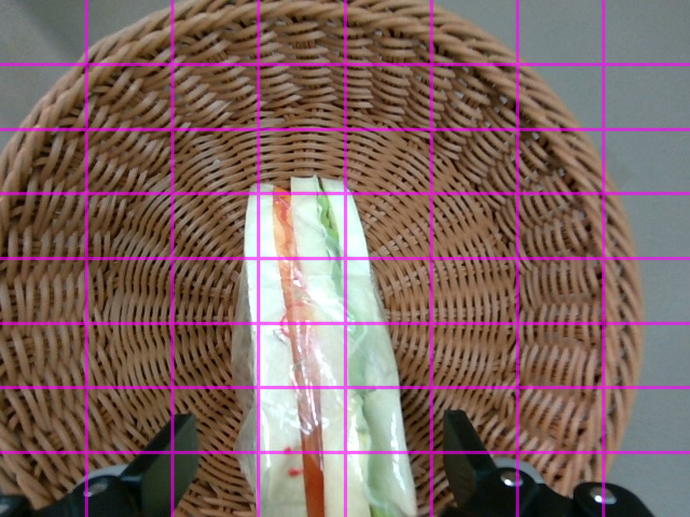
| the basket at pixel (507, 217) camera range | 0.213 m. |
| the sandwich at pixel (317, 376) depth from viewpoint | 0.131 m. |
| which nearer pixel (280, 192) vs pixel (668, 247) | Pixel (280, 192). |
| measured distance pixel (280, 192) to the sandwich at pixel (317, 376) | 0.091 m. |
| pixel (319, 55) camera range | 0.196 m. |
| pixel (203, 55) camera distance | 0.188 m. |
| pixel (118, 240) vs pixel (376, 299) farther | Pixel (118, 240). |
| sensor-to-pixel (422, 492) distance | 0.219 m. |
